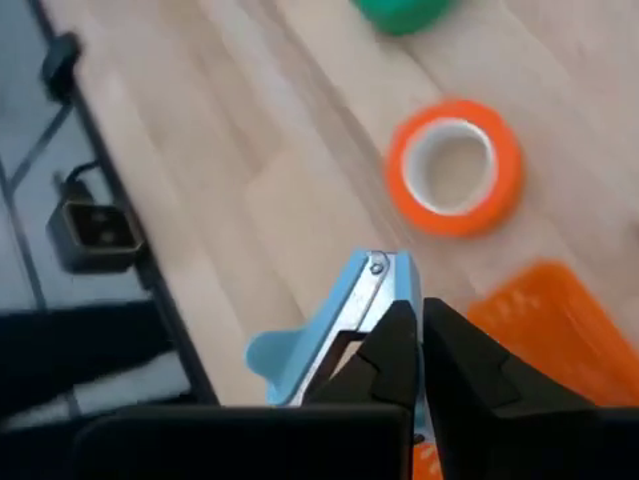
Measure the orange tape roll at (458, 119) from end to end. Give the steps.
Real size ~ 6.2 cm
Edges: (453, 100), (453, 235)
Apparent size = 235 - 100 = 135 px
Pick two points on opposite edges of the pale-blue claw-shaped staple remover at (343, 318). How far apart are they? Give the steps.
Real size ~ 6.1 cm
Edges: (251, 369), (418, 279)
Apparent size = sqrt((418 - 251)**2 + (369 - 279)**2) = 190 px
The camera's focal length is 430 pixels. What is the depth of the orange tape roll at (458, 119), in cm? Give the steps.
Distance = focal length * real size / apparent size = 430 * 6.2 / 135 = 19.7 cm
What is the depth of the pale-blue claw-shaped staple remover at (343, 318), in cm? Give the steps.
Distance = focal length * real size / apparent size = 430 * 6.1 / 190 = 13.8 cm
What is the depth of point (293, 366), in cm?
12.8
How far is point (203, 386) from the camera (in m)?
0.30
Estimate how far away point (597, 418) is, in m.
0.04
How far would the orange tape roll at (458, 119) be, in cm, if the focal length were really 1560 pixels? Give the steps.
Distance = focal length * real size / apparent size = 1560 * 6.2 / 135 = 71.6 cm
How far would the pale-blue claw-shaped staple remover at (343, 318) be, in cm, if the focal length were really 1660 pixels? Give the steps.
Distance = focal length * real size / apparent size = 1660 * 6.1 / 190 = 53.3 cm
